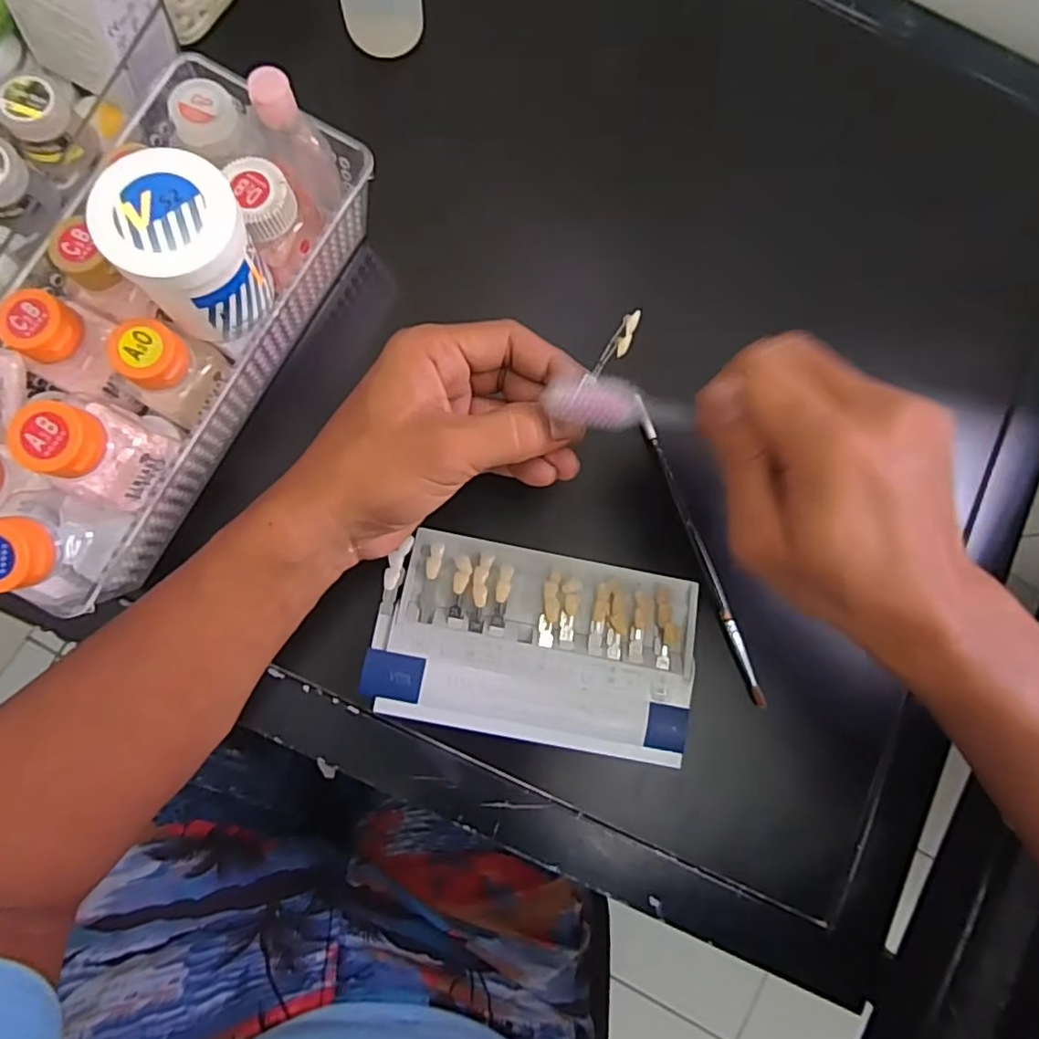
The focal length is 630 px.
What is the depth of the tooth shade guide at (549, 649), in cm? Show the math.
Opposite edges: (376, 615), (694, 679)
Actual size across the line of sight ≈ 17.8 cm
Size in the image = √((694 − 376)² + (679 − 615)²) = 324 px
Distance from the camera = focal length × actual size ÷ size in the image = 630 × 17.8 ÷ 324 = 34.6 cm
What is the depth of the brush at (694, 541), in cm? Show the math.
Opposite edges: (644, 417), (762, 707)
Actual size across the line of sight ≈ 18.1 cm
Size in the image = √((762 − 644)² + (707 − 417)²) = 313 px
Distance from the camera = focal length × actual size ÷ size in the image = 630 × 18.1 ÷ 313 = 36.4 cm
